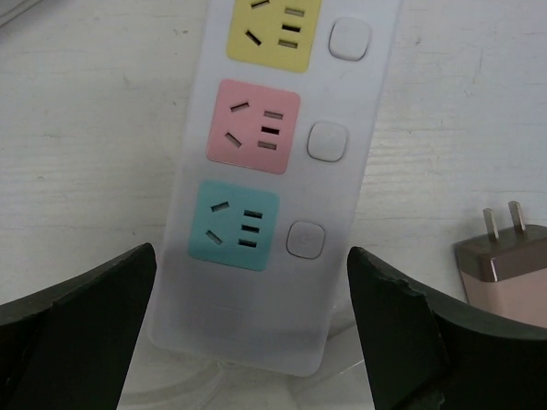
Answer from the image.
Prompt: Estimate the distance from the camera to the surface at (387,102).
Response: Roughly 17.9 cm.

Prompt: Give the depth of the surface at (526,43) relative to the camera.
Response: 17.8 cm.

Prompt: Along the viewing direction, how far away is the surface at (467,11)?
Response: I'd say 17.7 cm.

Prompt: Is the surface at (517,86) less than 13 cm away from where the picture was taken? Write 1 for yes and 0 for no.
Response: 0

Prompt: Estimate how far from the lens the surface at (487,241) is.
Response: That's 17.3 cm.

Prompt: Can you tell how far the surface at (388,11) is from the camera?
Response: Approximately 14.7 cm.

